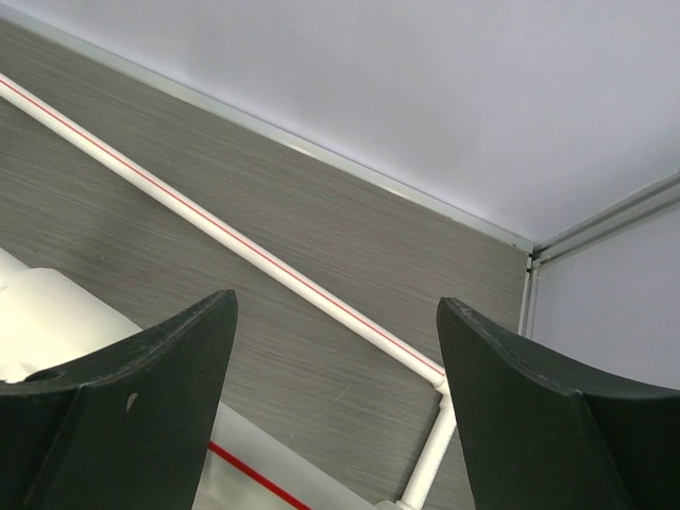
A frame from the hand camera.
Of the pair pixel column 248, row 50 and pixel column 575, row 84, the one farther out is pixel column 248, row 50.
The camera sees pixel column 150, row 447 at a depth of 8.7 centimetres.
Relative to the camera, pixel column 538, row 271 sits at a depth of 69.4 centimetres.
